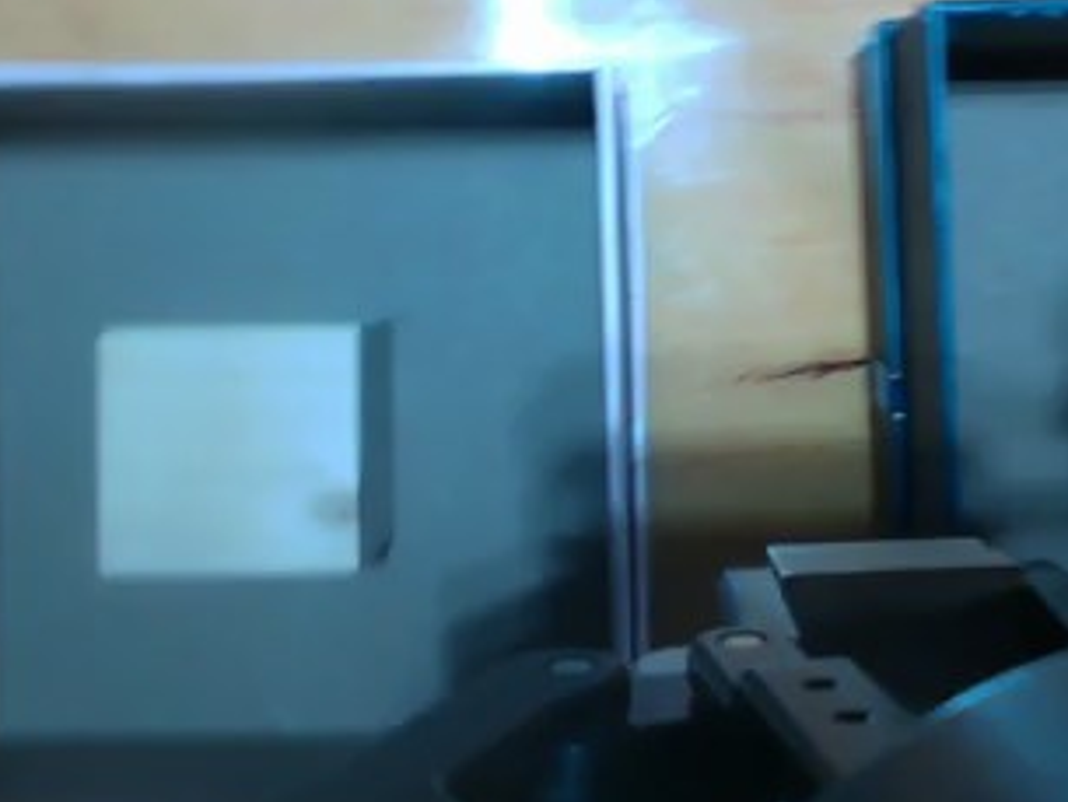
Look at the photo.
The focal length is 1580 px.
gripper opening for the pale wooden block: 5 cm
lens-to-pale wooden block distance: 31 cm
